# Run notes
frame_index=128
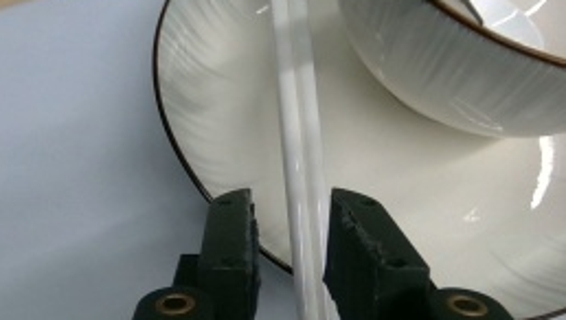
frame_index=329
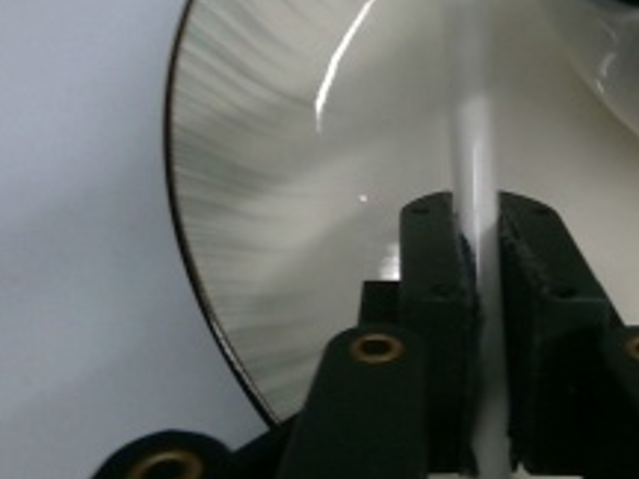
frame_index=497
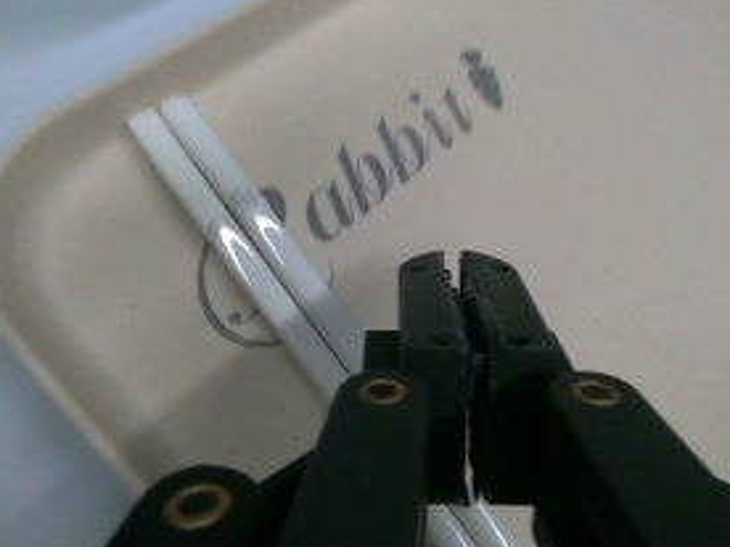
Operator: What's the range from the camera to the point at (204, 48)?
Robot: I'd say 0.143 meters.
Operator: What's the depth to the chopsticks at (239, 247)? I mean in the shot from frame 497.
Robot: Depth: 0.133 meters.
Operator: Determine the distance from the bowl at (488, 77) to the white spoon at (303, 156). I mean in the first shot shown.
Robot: Somewhere around 0.053 meters.
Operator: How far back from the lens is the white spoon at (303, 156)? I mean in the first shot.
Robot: It's about 0.119 meters away.
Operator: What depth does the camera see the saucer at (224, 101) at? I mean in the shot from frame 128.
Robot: Estimated at 0.179 meters.
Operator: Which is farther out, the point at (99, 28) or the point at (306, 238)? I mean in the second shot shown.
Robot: The point at (99, 28), I'd say.
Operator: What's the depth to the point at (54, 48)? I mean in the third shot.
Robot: 0.148 meters or so.
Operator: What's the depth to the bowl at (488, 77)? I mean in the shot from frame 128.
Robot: Maybe 0.129 meters.
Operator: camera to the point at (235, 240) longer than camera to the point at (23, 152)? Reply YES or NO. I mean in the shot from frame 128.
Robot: NO
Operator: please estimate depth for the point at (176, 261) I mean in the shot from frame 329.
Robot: About 0.136 meters from the camera.
